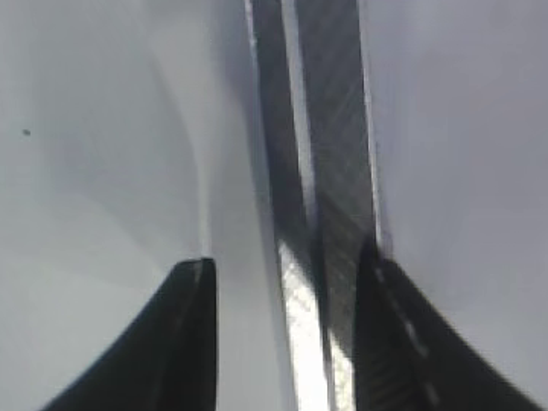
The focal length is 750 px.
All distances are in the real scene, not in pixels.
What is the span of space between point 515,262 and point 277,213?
0.042 meters

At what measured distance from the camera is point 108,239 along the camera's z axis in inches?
4.91

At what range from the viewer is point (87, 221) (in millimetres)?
123

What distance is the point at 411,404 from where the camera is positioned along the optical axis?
8.5cm

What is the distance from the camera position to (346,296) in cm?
13.1

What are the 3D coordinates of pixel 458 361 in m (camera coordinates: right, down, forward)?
(0.021, 0.018, 0.089)

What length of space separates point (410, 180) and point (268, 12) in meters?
0.036

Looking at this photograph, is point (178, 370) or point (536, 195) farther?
point (536, 195)

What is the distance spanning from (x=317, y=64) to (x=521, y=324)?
2.37 inches

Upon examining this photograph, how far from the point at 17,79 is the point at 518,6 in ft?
0.250

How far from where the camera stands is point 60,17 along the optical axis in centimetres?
10.8

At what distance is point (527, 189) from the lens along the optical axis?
0.406ft

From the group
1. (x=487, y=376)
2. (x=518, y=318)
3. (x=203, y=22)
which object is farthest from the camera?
(x=518, y=318)

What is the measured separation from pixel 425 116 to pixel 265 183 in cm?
2.8

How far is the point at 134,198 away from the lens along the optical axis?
4.79 inches

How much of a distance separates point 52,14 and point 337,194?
52mm

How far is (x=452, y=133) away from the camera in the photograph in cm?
11.9

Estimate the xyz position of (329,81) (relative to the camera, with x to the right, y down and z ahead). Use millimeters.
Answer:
(9, -19, 114)

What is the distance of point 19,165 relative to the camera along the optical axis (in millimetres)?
118

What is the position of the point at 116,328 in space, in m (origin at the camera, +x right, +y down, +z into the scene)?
(-0.027, 0.021, 0.132)

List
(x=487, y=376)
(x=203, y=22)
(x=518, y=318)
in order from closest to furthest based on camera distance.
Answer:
(x=487, y=376)
(x=203, y=22)
(x=518, y=318)

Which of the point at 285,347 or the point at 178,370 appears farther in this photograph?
the point at 285,347

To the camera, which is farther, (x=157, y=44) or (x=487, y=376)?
(x=157, y=44)
